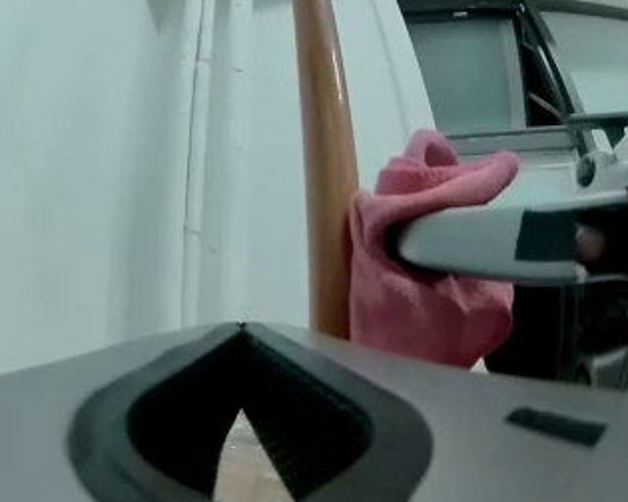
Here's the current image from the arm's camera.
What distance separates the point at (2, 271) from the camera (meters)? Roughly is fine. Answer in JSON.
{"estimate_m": 0.43}

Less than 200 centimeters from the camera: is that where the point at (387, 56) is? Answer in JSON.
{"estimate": true}

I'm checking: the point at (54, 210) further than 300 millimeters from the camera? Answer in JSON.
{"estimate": true}

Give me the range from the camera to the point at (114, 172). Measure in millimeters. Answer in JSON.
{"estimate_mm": 741}

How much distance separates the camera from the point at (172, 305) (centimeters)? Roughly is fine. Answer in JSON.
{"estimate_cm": 76}

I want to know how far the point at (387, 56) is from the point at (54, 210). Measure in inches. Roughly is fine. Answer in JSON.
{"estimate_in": 45}

